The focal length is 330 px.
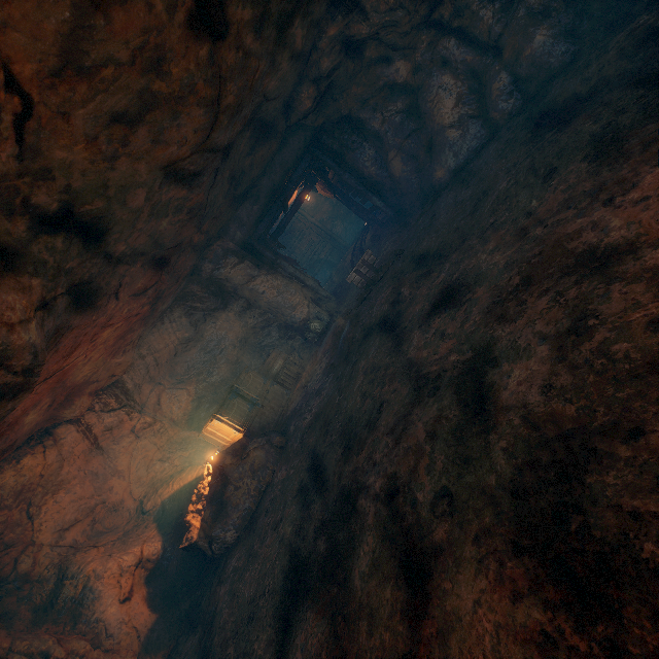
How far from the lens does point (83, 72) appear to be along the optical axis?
2959 millimetres

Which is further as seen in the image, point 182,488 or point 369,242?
point 369,242

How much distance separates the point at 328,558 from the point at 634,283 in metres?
4.57

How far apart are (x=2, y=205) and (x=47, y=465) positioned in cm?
729

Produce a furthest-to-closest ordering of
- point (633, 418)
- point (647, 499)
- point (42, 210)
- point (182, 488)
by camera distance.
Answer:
point (182, 488), point (42, 210), point (633, 418), point (647, 499)

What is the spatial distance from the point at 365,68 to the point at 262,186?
4778 mm

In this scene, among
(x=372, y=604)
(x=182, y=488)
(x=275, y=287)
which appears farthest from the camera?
(x=275, y=287)

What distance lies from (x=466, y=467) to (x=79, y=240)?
5.62 m

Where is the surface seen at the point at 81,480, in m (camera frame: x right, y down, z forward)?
(-6.71, 4.09, 8.93)

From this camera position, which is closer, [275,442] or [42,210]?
[42,210]

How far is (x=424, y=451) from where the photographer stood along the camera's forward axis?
3.78 meters

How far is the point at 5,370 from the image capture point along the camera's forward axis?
3906 mm

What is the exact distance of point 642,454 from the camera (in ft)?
6.86

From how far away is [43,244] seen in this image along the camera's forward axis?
4.01 meters

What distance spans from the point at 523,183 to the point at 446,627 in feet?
19.6

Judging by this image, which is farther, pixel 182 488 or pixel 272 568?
pixel 182 488

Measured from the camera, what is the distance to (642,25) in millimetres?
5203

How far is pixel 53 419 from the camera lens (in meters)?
8.46

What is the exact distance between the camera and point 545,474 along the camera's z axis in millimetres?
2580

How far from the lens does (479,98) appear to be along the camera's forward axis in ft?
29.3

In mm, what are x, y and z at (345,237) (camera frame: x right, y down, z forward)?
(1069, -6171, 22062)

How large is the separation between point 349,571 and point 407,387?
2471mm

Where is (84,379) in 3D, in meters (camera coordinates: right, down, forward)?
(-6.27, 1.28, 8.45)
